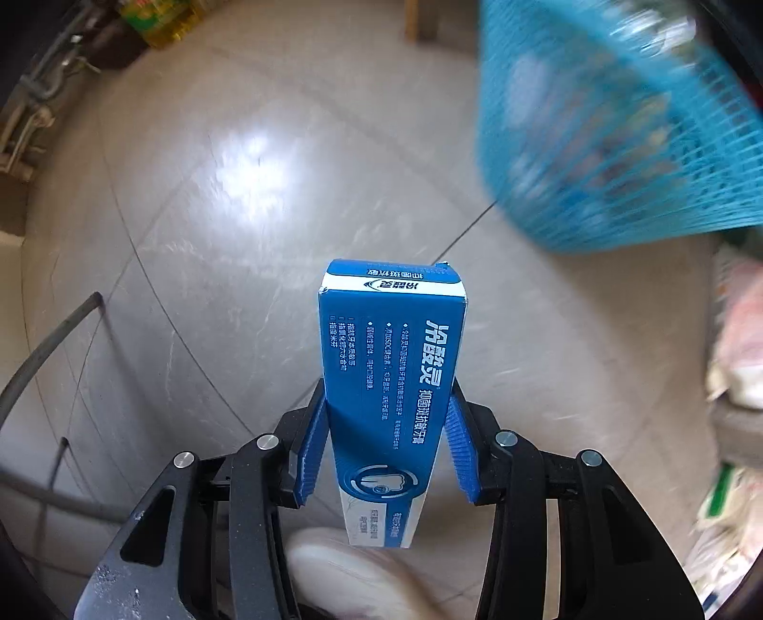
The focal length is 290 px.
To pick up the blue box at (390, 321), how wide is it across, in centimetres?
4
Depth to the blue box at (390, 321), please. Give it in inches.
3
